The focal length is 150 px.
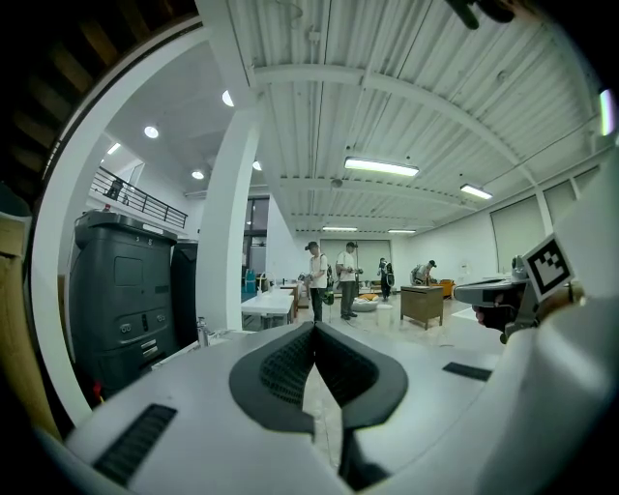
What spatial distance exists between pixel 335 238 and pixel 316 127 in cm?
413.2

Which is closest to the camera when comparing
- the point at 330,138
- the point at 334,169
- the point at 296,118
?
the point at 296,118

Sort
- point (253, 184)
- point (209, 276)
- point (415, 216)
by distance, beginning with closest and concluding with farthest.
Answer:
1. point (209, 276)
2. point (415, 216)
3. point (253, 184)

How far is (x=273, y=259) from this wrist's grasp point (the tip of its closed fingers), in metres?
5.522

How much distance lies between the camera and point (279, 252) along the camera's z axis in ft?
17.916

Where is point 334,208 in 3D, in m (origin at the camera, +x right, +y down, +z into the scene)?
(0.626, -1.164, 4.043)

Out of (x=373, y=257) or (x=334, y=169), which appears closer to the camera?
(x=334, y=169)

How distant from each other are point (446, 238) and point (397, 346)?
6.332 meters

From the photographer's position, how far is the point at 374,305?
137.89 inches

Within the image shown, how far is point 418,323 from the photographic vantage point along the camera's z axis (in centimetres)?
237.5

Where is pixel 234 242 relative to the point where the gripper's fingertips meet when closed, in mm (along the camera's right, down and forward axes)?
(-531, -100, 807)

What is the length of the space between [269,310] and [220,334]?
0.641 metres

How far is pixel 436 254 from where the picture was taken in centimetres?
439.8

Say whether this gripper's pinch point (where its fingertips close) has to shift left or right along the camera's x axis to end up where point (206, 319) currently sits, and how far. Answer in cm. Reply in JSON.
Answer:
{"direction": "left", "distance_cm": 67.4}

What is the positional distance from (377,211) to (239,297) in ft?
13.919

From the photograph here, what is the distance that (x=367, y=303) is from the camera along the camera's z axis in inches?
142.06

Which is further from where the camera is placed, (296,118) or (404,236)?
(404,236)

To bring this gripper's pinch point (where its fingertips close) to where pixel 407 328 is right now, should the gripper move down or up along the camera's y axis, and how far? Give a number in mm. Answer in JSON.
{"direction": "down", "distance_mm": 1429}

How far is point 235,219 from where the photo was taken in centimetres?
91.8

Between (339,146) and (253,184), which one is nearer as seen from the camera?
(339,146)

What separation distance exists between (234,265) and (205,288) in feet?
0.789

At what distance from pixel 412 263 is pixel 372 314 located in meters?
2.967

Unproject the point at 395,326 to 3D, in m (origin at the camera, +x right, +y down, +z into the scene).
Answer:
(1.612, 1.505, 2.430)

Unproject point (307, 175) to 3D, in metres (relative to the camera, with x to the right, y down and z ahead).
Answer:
(-0.096, -1.403, 2.599)

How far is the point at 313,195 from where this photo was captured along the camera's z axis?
334.3 cm

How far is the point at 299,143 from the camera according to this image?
1.835 m

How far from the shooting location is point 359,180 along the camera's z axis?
268.2 centimetres
